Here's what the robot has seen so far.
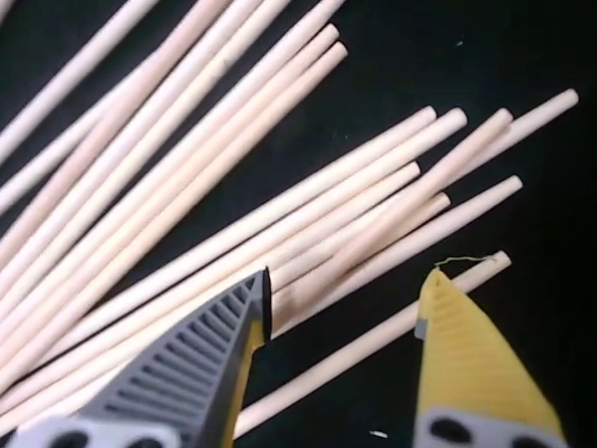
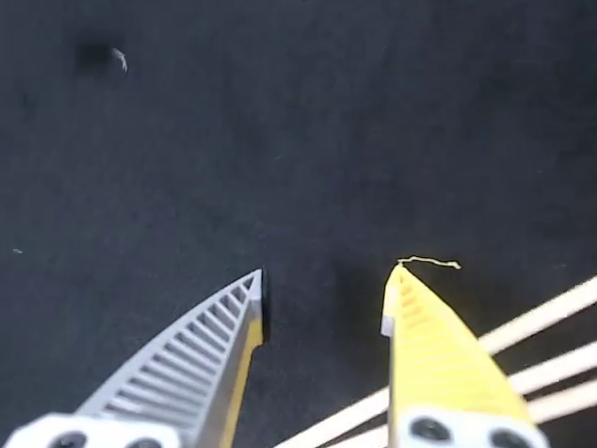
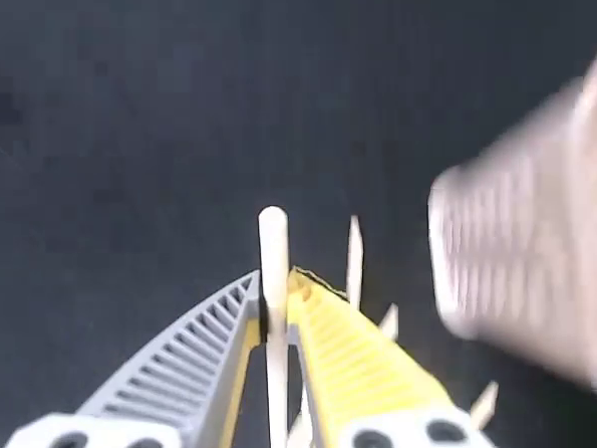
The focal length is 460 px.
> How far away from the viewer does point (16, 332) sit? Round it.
Around 28 cm
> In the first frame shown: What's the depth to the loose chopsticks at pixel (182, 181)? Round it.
Around 14 cm
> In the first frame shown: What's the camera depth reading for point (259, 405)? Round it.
Around 14 cm
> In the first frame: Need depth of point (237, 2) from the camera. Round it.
Around 13 cm
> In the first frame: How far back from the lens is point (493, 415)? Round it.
Around 8 cm
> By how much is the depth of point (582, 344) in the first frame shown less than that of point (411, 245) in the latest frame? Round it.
14 cm
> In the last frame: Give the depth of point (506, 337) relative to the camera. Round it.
Around 26 cm
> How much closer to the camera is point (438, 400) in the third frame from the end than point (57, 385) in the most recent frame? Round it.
19 cm
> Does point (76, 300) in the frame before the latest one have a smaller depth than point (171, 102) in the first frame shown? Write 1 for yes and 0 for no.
0
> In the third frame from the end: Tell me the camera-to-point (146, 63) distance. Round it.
Around 14 cm
